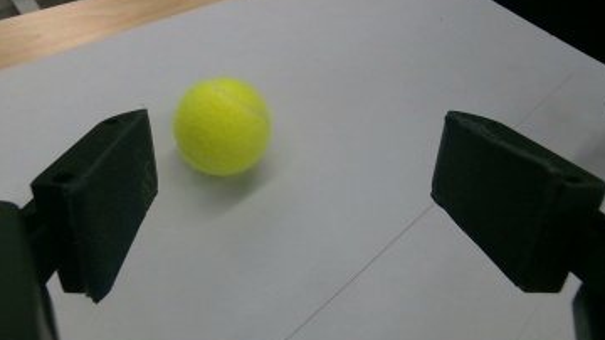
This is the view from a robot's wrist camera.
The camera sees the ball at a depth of 22.2 cm.
